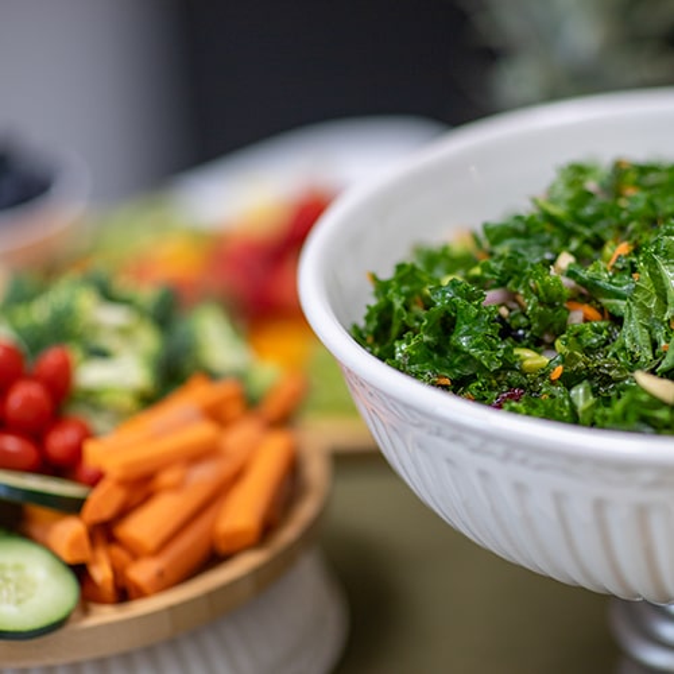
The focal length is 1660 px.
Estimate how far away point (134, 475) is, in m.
0.711
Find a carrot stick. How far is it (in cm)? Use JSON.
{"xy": [171, 415], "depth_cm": 74.0}
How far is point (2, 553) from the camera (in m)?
0.683
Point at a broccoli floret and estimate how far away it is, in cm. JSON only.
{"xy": [212, 351], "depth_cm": 83.5}
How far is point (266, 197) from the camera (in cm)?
111.1
